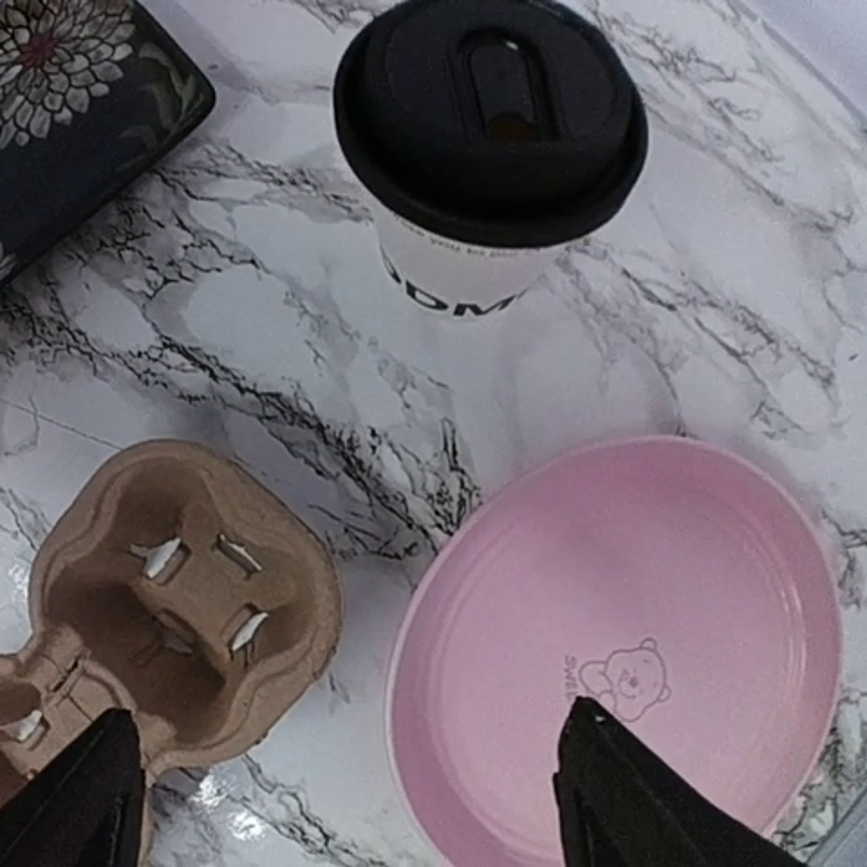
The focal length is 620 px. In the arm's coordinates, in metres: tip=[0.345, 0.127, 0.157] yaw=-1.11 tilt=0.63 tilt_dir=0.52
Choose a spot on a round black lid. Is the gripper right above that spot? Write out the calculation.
Round black lid: pixel (490, 116)
Going straight down, the gripper lands at: (365, 625)
Gap right in the image ≈ 0.035 m
Gap up in the image ≈ 0.134 m
Image right, in the arm's axes = (cos(yaw), sin(yaw)) = (cos(-1.11), sin(-1.11)) = (0.445, -0.896)
Image up, in the arm's axes = (-sin(yaw), cos(yaw)) = (0.896, 0.445)
Move = gap right × image right + gap up × image up = 0.035 × (0.445, -0.896) + 0.134 × (0.896, 0.445) = (0.136, 0.028) m
New position = tip + move = (0.345, 0.127) + (0.136, 0.028) = (0.481, 0.155) m
Distance to move = √(0.136² + 0.028²) = 0.139 m
Lined up (within 0.02 m)? 0.139 ≥ 0.02, so no
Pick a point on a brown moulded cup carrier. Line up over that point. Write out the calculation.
Brown moulded cup carrier: pixel (188, 605)
Going straight down, the gripper lands at: (365, 625)
Gap right in the image ≈ -0.072 m
Gap up in the image ≈ 0.007 m
Image right, in the arm's axes = (cos(yaw), sin(yaw)) = (cos(-1.11), sin(-1.11)) = (0.445, -0.896)
Image up, in the arm's axes = (-sin(yaw), cos(yaw)) = (0.896, 0.445)
Move = gap right × image right + gap up × image up = -0.072 × (0.445, -0.896) + 0.007 × (0.896, 0.445) = (-0.026, 0.068) m
New position = tip + move = (0.345, 0.127) + (-0.026, 0.068) = (0.319, 0.195) m
Distance to move = √((-0.026)² + 0.068²) = 0.073 m
Already lined up (within 0.02 m)? 0.073 ≥ 0.02, so no
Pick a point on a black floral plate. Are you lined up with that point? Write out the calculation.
Black floral plate: pixel (53, 100)
Going straight down, the gripper lands at: (365, 625)
Gap right in the image ≈ -0.162 m
Gap up in the image ≈ 0.259 m
Image right, in the arm's axes = (cos(yaw), sin(yaw)) = (cos(-1.11), sin(-1.11)) = (0.445, -0.896)
Image up, in the arm's axes = (-sin(yaw), cos(yaw)) = (0.896, 0.445)
Move = gap right × image right + gap up × image up = -0.162 × (0.445, -0.896) + 0.259 × (0.896, 0.445) = (0.160, 0.260) m
New position = tip + move = (0.345, 0.127) + (0.160, 0.260) = (0.505, 0.387) m
Distance to move = √(0.160² + 0.260²) = 0.305 m
Lined up (within 0.02 m)? 0.305 ≥ 0.02, so no
